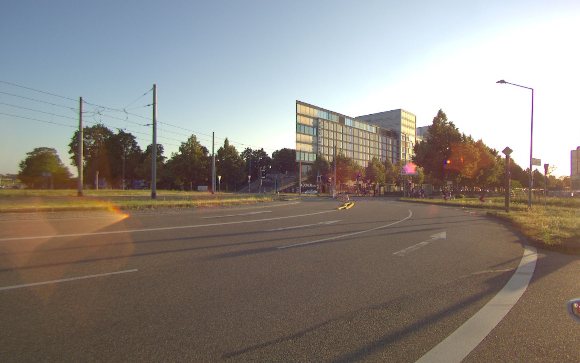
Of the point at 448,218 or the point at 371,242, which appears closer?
the point at 371,242

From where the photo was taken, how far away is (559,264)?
6272mm

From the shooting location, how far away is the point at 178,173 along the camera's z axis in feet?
230

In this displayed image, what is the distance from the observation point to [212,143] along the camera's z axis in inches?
1683

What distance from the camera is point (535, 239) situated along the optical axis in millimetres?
8434

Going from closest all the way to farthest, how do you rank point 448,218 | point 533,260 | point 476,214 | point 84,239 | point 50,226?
point 533,260 < point 84,239 < point 50,226 < point 448,218 < point 476,214

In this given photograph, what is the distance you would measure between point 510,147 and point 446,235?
1176 cm

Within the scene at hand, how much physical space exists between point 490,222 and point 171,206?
51.9 ft

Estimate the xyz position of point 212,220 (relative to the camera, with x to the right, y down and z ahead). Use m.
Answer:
(-3.02, 1.35, 11.23)

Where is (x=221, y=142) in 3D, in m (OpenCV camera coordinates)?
(-17.03, -9.51, 72.09)

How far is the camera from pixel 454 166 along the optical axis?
49.0 meters

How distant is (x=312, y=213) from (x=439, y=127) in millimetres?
46341

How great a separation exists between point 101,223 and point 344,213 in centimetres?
1055

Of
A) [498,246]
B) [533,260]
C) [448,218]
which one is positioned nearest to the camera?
[533,260]

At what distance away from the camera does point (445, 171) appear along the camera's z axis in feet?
161

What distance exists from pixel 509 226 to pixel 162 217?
14381mm

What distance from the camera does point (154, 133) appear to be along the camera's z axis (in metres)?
23.5

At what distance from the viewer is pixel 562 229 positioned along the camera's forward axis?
33.3 ft

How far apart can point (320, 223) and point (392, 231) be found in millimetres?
2700

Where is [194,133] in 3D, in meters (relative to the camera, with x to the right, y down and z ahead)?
(-23.57, -11.54, 71.83)

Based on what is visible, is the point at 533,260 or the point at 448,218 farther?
the point at 448,218

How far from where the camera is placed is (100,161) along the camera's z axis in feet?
252
